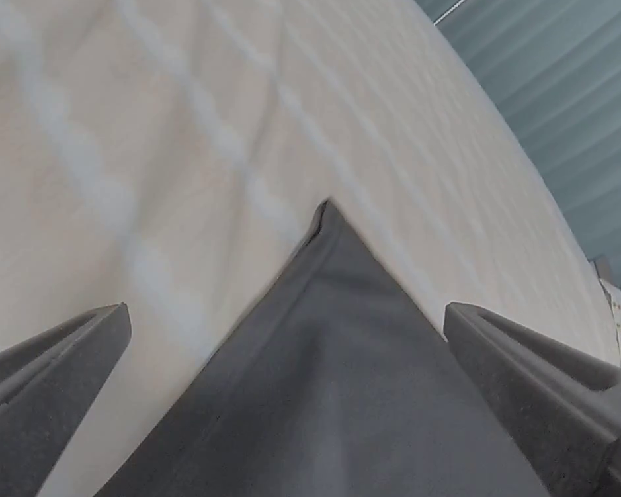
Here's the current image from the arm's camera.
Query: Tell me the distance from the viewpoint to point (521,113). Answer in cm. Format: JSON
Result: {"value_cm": 122.8}
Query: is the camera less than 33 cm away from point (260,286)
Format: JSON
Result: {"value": true}
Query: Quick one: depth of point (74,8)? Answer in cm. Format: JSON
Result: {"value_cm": 12.8}
